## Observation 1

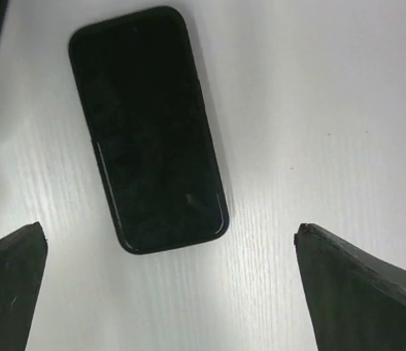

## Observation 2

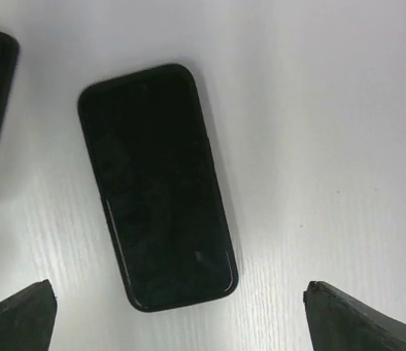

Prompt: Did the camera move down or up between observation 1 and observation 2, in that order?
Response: up

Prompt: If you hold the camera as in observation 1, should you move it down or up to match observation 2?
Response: up

